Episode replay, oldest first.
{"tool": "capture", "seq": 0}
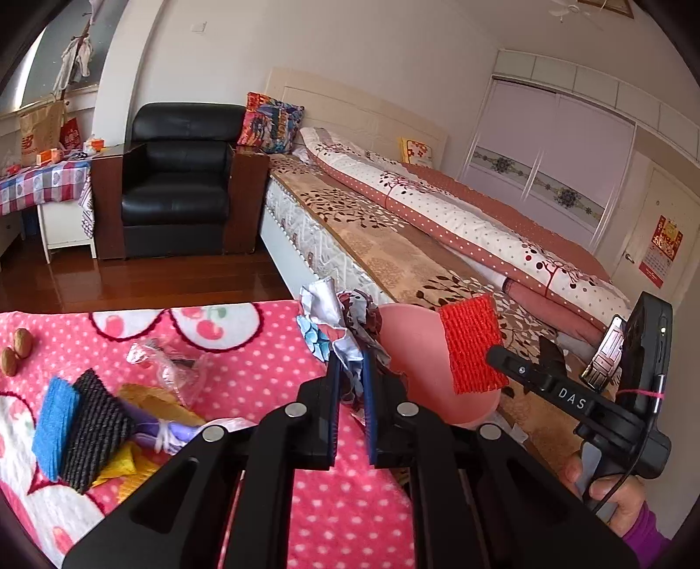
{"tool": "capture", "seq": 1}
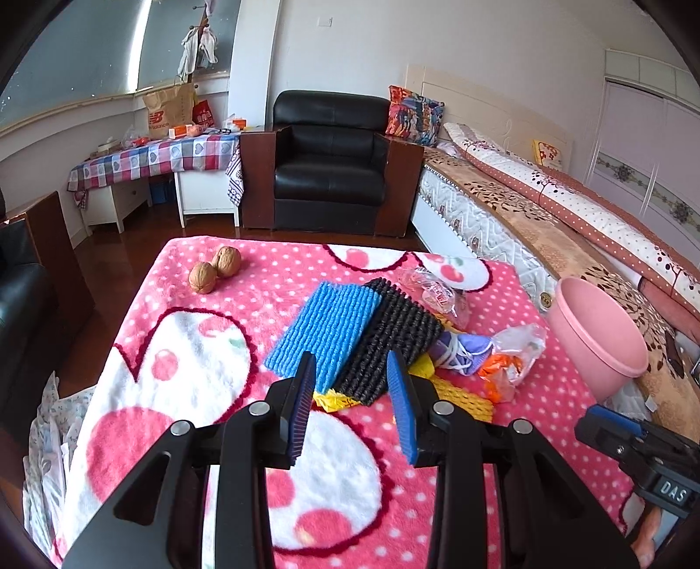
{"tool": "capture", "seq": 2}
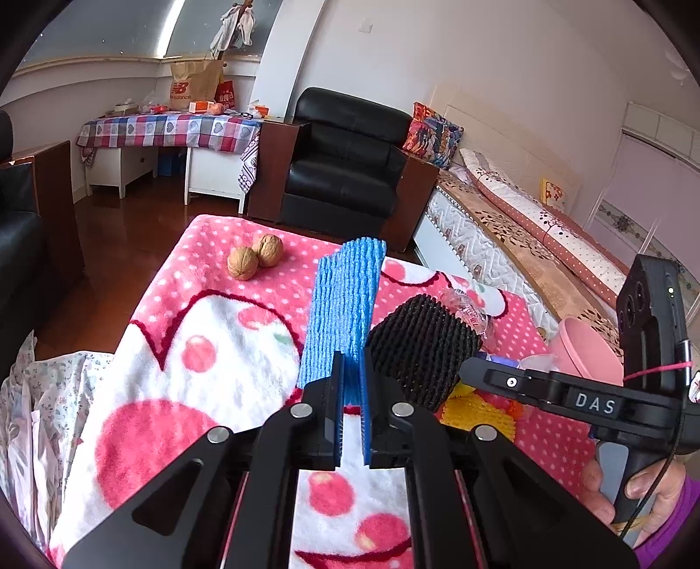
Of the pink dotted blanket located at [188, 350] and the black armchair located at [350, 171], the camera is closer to the pink dotted blanket.
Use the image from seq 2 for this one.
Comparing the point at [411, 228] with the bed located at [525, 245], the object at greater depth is the point at [411, 228].
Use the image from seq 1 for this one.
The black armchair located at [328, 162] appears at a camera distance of 1334 millimetres.
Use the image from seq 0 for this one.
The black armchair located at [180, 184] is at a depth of 1062 millimetres.
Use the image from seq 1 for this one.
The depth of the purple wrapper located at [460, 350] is 222 millimetres.
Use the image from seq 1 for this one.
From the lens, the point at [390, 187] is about 1294 millimetres away.
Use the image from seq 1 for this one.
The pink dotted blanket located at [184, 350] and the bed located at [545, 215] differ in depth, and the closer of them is the pink dotted blanket.
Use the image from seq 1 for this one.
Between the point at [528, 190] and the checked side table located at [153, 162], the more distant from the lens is the checked side table located at [153, 162].
